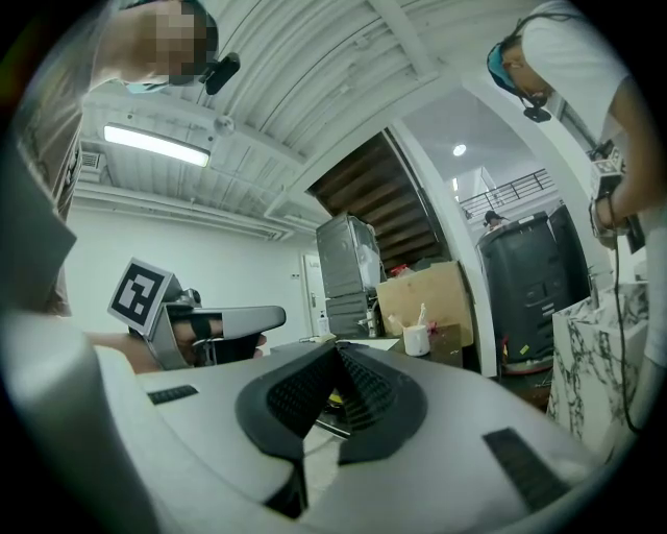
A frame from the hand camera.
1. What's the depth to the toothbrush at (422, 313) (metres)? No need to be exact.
0.6m.
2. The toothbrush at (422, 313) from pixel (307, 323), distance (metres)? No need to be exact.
2.8m.
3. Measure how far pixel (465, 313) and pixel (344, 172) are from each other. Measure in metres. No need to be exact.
2.0m.
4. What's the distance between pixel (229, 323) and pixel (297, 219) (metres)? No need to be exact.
2.7m.
